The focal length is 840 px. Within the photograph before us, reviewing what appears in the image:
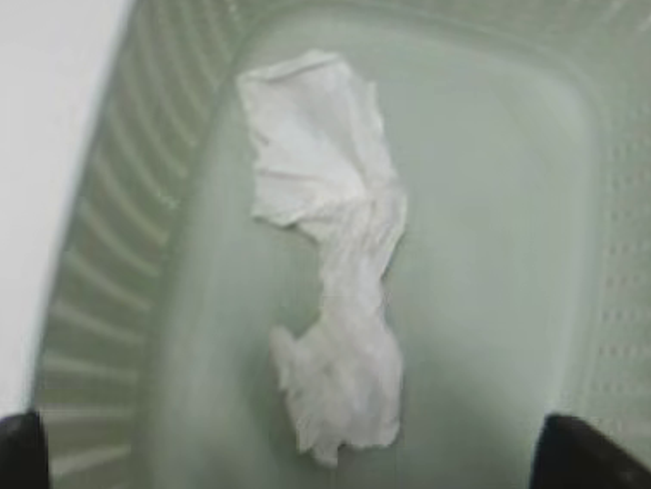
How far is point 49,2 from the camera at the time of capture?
27.1 cm

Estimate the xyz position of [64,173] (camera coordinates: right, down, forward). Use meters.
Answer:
(-0.081, -0.022, 0.260)

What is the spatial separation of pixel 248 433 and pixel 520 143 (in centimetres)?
12.6

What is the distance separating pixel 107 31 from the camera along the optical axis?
272 millimetres

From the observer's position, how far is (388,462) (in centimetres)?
25.0

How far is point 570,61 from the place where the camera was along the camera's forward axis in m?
0.28

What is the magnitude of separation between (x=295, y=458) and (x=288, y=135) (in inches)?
3.86

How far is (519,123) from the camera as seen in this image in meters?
0.28

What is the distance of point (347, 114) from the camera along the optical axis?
0.27m

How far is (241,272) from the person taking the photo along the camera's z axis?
25.9cm

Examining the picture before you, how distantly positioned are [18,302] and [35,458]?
15.0 centimetres

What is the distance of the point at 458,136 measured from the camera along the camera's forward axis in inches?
10.81

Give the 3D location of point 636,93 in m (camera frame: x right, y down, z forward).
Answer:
(0.095, -0.046, 0.271)

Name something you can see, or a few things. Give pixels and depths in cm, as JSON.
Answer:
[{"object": "basket floor", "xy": [493, 297], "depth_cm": 26.5}]

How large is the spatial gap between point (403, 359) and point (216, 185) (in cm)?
7.9
